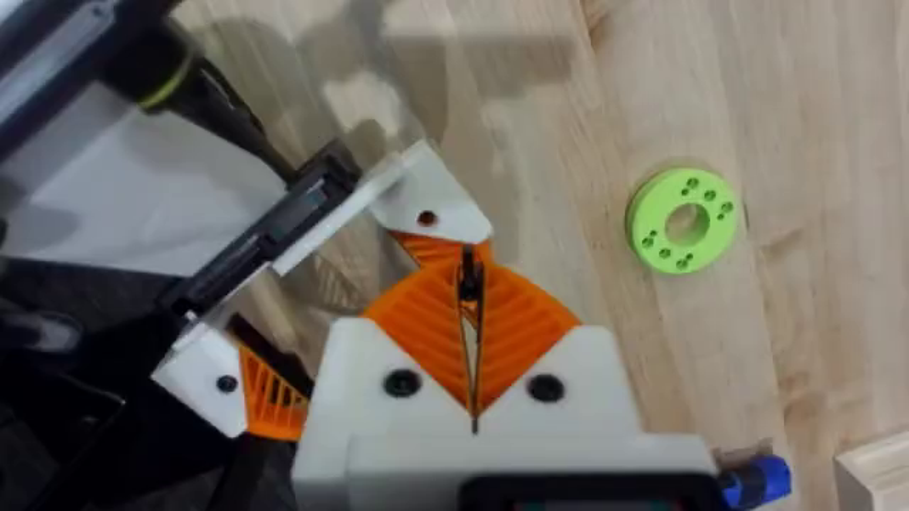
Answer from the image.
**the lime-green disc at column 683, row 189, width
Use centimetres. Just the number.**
8.7

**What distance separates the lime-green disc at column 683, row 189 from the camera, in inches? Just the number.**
16.3

